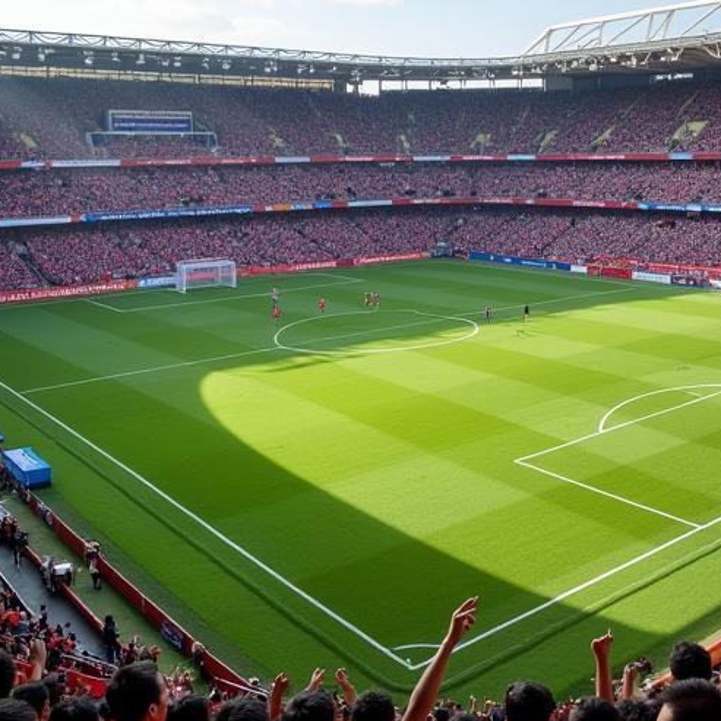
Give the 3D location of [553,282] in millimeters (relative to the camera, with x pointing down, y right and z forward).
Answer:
(-5185, 12896, 62109)

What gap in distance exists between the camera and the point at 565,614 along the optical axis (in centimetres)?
1977

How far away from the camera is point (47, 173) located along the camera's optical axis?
70.6 m

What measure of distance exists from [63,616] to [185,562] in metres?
3.09

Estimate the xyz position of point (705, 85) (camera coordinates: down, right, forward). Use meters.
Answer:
(-21.82, 27.28, 72.22)

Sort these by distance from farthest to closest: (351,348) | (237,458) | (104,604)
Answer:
(351,348) > (237,458) > (104,604)

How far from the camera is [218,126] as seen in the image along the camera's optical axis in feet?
261

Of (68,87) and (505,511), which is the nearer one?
(505,511)

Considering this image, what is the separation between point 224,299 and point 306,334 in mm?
12361

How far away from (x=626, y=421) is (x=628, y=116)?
2028 inches

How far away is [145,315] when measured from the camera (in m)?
54.3

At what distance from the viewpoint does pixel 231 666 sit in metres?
19.0

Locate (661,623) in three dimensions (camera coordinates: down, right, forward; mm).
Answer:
(5466, 6255, 19065)

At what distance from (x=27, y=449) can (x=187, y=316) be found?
77.9 ft

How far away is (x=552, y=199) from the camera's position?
249ft

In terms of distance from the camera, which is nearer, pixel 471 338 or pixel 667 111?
pixel 471 338

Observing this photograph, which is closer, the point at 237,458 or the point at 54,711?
the point at 54,711

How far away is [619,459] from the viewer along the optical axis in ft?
92.7

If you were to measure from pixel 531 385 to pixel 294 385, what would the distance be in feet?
31.0

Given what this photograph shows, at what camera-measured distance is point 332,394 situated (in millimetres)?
37154

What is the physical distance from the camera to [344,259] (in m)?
73.6

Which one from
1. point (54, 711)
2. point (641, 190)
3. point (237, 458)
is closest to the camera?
point (54, 711)

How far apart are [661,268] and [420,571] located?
44431mm
